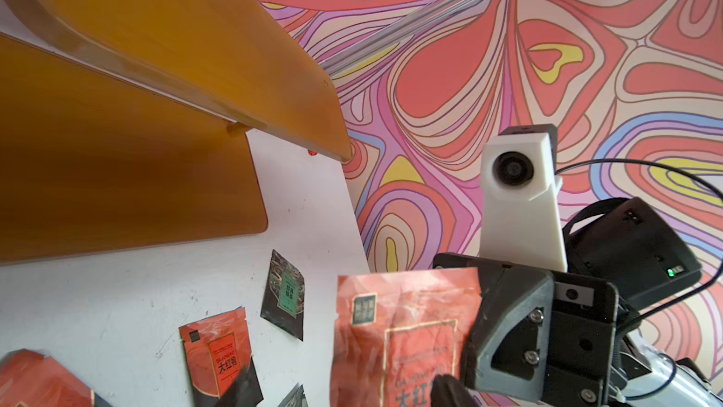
In this image, the depth of the green label located at [290, 288] is roughly 0.413 m.
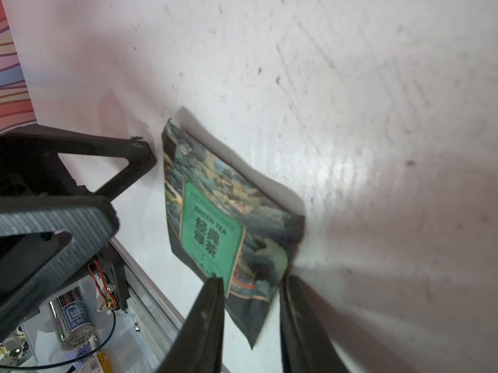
In this image, the depth of the green label located at [211, 233] is roughly 0.116 m.
